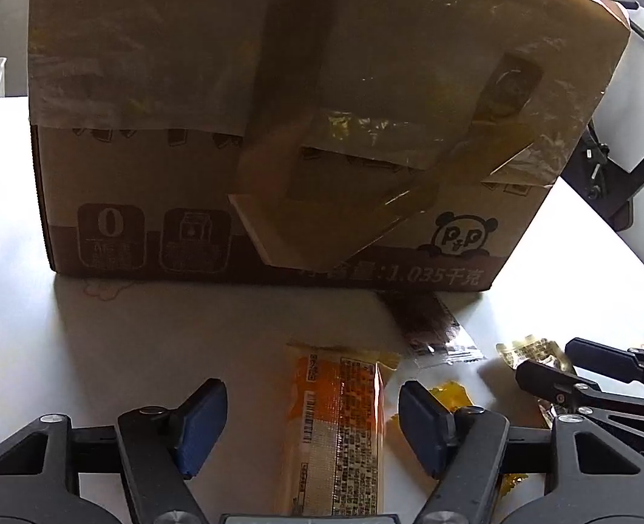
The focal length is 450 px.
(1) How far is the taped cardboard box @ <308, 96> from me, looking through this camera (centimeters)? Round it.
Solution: 19 centimeters
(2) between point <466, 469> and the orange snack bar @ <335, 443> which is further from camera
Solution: the orange snack bar @ <335, 443>
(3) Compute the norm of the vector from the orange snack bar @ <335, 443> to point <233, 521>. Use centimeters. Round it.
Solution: 12 centimeters
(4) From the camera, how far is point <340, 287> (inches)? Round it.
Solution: 11 inches
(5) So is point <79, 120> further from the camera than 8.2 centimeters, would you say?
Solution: yes
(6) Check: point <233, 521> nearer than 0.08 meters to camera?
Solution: yes
